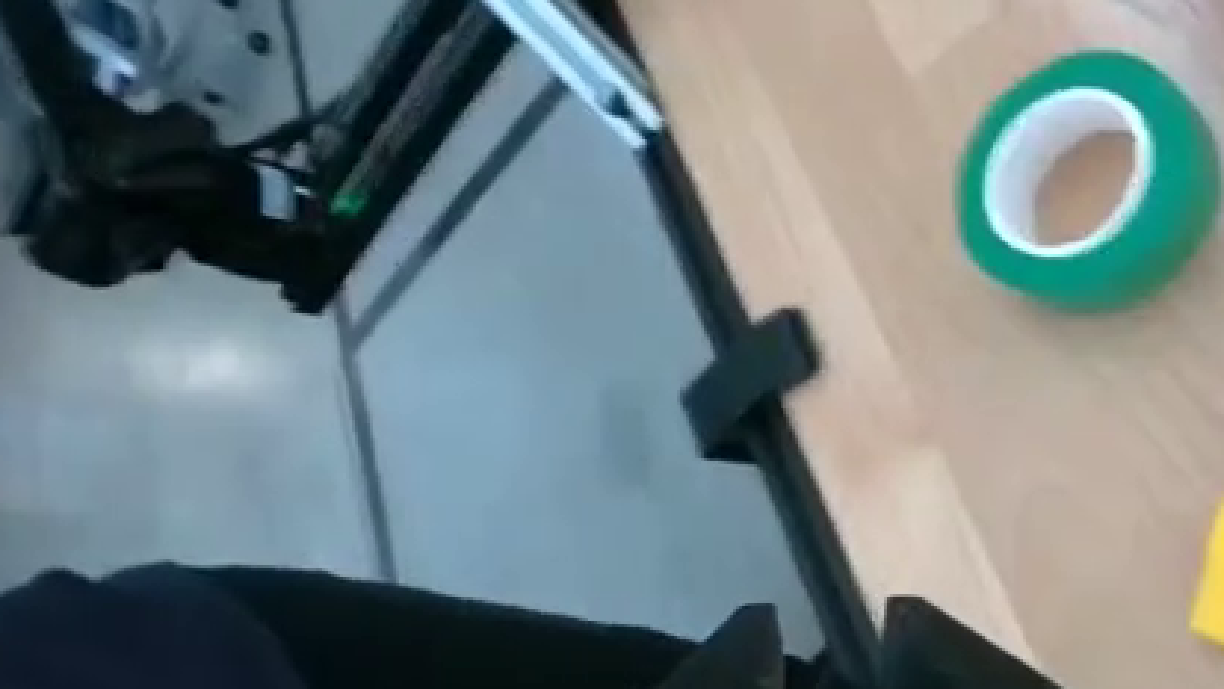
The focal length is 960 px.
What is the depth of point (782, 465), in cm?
33.1
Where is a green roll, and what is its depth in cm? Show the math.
Location: (1101, 93)
Edges: (1035, 294), (1148, 67)
Apparent size = √((1148 - 1035)² + (294 - 67)²) = 254 px
Real size ≈ 6.0 cm
Depth = focal length · real size / apparent size = 960 · 6.0 / 254 = 22.7 cm
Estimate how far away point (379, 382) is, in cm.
216.2
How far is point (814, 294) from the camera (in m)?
0.33
